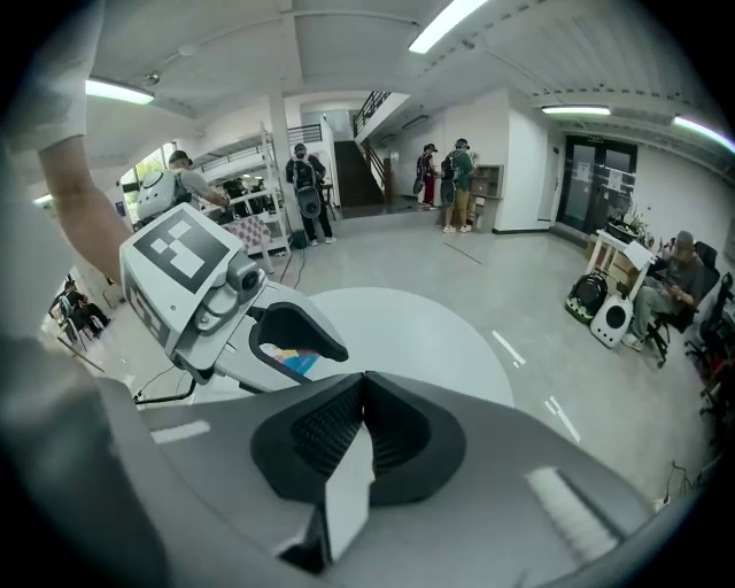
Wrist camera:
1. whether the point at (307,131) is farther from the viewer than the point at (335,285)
yes
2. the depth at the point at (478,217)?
9.3 ft
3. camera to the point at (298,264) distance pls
7.5 ft
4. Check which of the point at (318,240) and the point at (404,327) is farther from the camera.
the point at (318,240)
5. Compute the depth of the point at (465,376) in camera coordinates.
0.8 ft
